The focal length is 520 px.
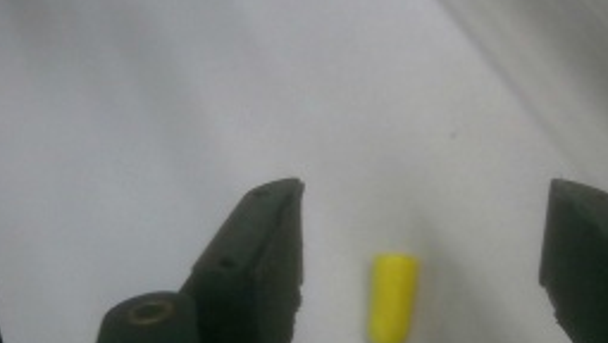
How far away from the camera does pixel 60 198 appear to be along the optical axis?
0.567 feet

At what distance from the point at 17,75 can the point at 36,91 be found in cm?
1.1

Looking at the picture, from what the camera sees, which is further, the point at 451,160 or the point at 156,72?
the point at 156,72

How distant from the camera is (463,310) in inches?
5.43

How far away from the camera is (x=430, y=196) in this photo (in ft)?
0.496

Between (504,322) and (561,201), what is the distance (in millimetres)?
61

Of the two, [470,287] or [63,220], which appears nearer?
[470,287]

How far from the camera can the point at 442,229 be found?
0.147m

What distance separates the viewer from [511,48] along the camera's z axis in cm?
16.4

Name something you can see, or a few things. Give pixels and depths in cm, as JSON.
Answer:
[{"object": "small yellow earplug", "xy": [392, 298], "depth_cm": 13.1}]

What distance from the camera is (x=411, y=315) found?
0.140 meters

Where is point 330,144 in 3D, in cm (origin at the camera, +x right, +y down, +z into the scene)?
(0.9, -0.9, 16.3)

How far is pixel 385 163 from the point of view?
0.517 feet

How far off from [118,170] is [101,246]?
25mm

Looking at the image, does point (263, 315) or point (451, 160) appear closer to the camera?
point (263, 315)

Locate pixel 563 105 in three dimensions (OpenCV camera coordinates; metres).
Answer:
(0.082, -0.021, 0.154)

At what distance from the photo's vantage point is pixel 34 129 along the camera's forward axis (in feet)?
0.604
